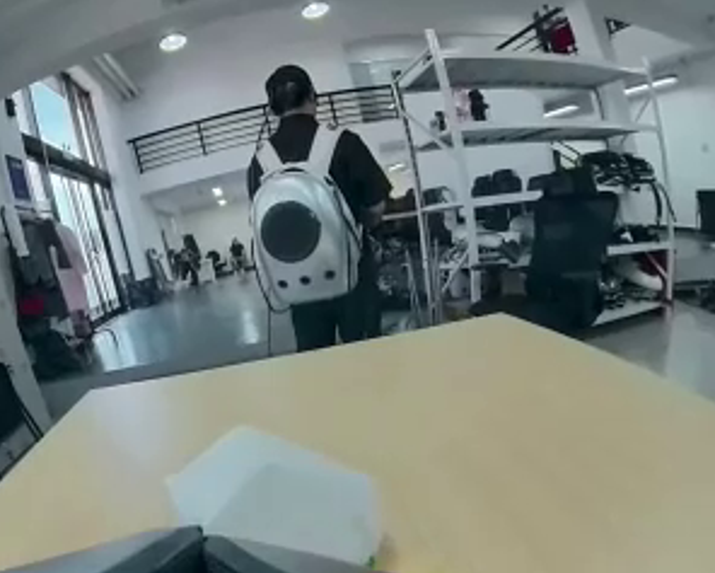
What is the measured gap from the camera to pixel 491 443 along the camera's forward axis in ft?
1.37

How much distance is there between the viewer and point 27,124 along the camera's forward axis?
2.95 metres

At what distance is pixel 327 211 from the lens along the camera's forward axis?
108.9 cm

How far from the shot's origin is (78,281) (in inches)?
105.13

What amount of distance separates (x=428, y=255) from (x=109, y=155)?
5097 millimetres

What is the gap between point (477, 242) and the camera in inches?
86.58

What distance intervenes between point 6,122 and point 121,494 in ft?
12.96

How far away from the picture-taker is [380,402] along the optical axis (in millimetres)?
541

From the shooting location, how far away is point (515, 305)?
2027 millimetres

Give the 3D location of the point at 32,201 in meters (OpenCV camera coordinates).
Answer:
(-2.978, -0.992, 2.595)

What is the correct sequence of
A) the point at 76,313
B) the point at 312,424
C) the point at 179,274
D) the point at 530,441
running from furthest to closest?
the point at 179,274
the point at 76,313
the point at 312,424
the point at 530,441

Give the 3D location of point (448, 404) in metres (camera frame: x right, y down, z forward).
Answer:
(0.132, 0.159, 0.518)

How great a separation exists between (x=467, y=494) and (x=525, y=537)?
0.07m

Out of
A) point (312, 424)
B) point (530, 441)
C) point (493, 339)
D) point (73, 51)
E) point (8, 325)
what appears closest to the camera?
point (530, 441)

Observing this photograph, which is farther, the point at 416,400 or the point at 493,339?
the point at 493,339

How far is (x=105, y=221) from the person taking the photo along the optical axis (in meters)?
4.49

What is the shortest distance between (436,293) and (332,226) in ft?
5.48

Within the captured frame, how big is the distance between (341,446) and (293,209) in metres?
0.77

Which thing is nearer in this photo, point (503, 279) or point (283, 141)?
point (283, 141)

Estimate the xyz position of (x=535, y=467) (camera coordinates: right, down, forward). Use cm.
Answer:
(19.6, 17.5, 36.6)

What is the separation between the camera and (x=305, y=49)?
6016mm

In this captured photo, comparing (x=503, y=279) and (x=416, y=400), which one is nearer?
(x=416, y=400)

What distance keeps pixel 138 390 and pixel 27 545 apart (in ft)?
1.49
